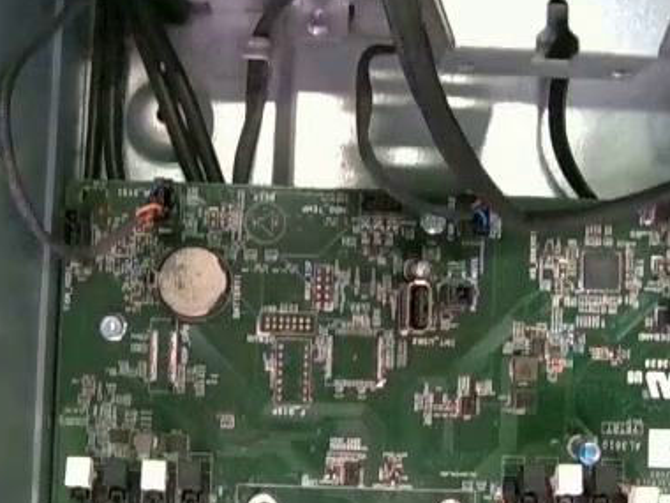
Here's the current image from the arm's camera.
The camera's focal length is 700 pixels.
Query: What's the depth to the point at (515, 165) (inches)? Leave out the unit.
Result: 9.2
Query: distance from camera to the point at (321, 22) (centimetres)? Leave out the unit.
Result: 23.5
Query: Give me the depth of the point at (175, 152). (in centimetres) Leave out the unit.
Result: 23.1
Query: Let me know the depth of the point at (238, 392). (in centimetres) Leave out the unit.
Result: 20.7
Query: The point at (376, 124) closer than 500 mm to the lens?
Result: yep
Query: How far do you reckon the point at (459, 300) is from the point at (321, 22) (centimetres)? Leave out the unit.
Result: 10.1
